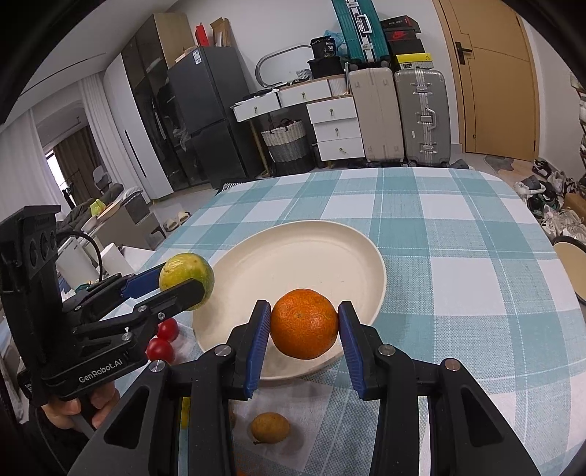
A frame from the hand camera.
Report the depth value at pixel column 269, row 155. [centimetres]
206
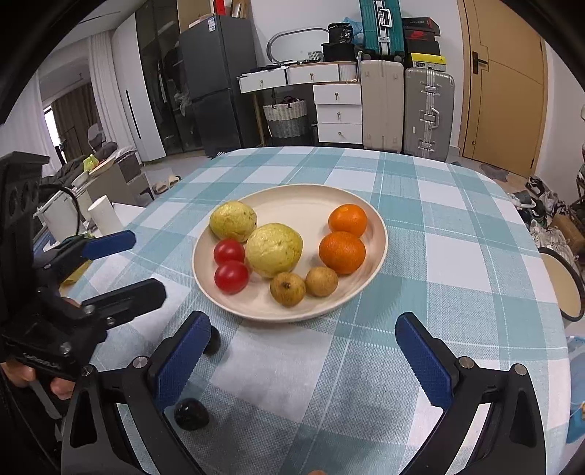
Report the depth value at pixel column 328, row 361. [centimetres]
17
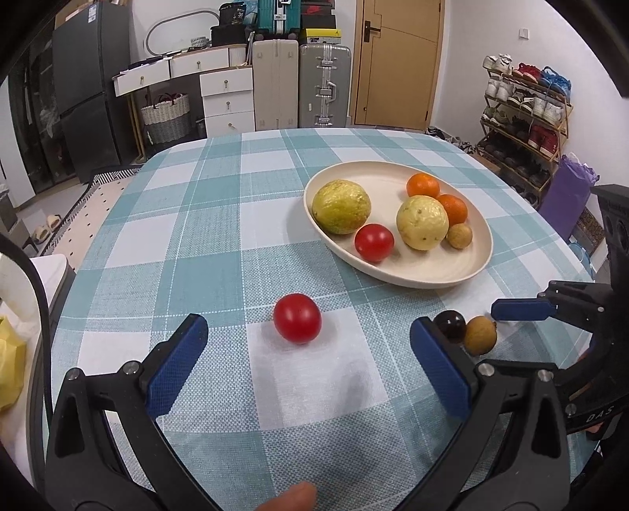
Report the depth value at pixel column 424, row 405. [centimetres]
13
